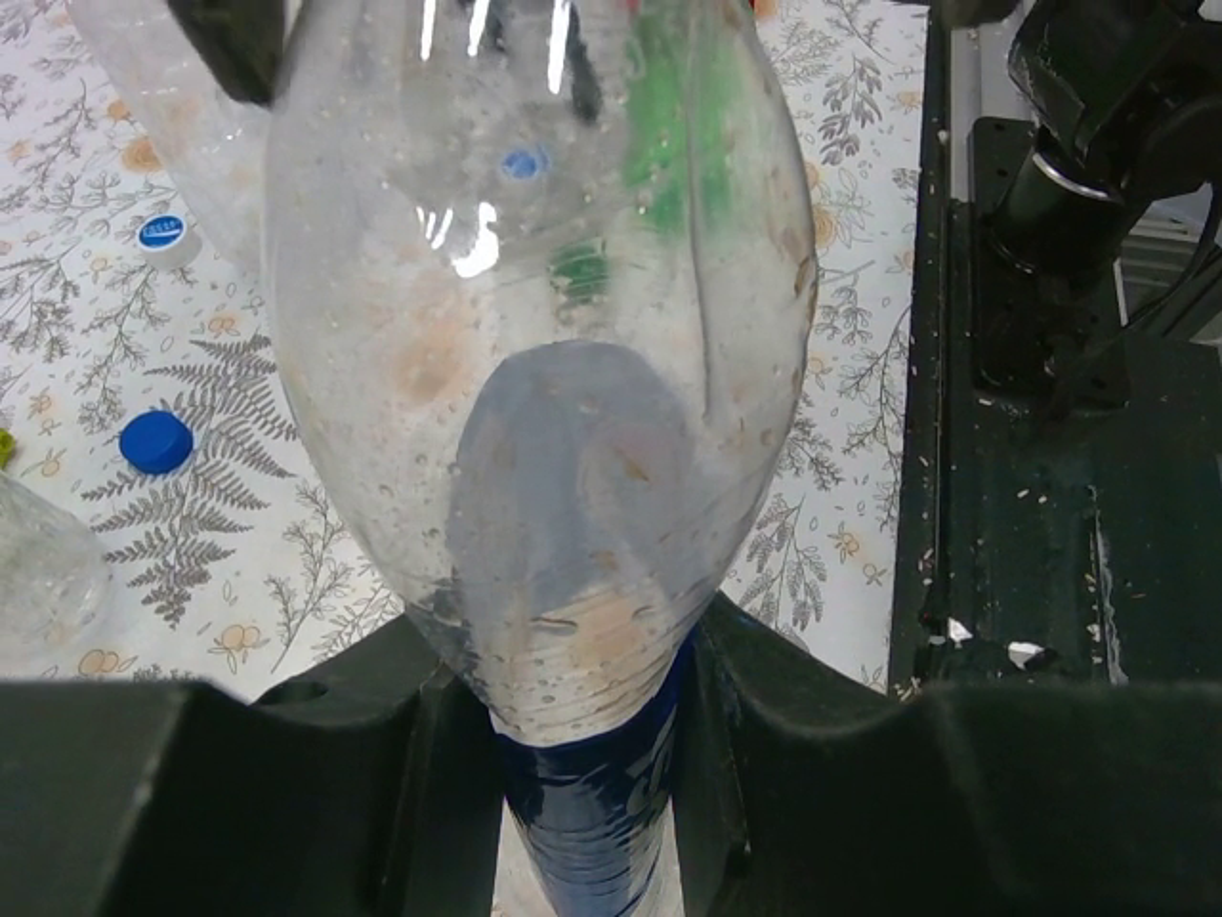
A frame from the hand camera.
Moving the blue cap at (155, 440) the greatest distance sideways to touch a side border, which border, right or left, would it touch?

right

Would cropping away the left half of the photo leave the blue cap at (155, 440) in it?

no

